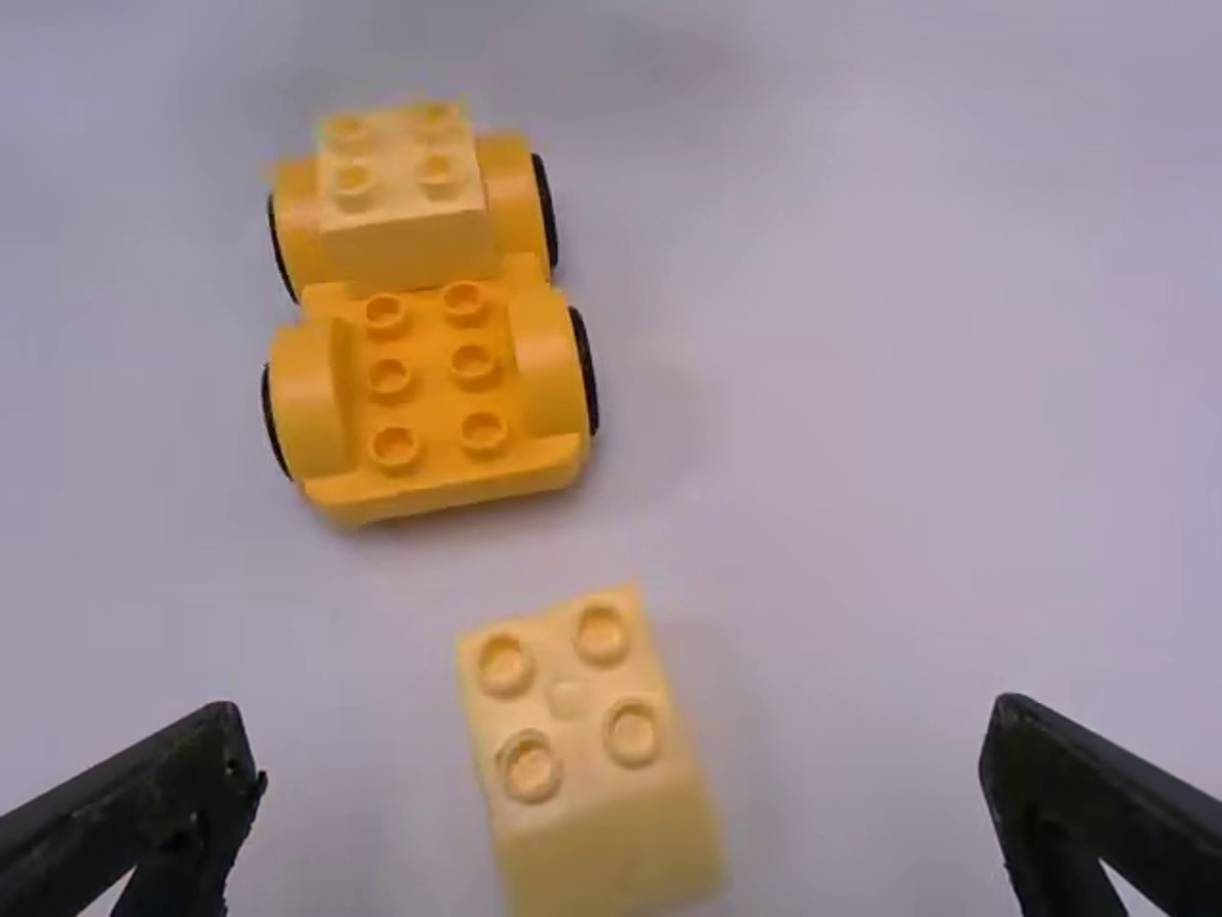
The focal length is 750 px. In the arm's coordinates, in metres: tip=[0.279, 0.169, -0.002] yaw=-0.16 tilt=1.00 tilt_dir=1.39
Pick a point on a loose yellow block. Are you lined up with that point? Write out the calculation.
Loose yellow block: pixel (598, 810)
Spot straight below the gripper: (616, 768)
Offset right in the image ≈ -0.003 m
Offset up in the image ≈ -0.006 m
Image right, in the arm's axes = (cos(yaw), sin(yaw)) = (cos(-0.16), sin(-0.16)) = (0.987, -0.159)
Image up, in the arm's axes = (-sin(yaw), cos(yaw)) = (0.159, 0.987)
Move = offset right × image right + offset up × image up = -0.003 × (0.987, -0.159) + (-0.006) × (0.159, 0.987) = (-0.004, -0.005) m
New position = tip + move = (0.279, 0.169) + (-0.004, -0.005) = (0.275, 0.164) m
Length of the move = √((-0.004)² + (-0.005)²) = 0.006 m
Lined up (within 0.02 m)? 0.006 < 0.02, so yes
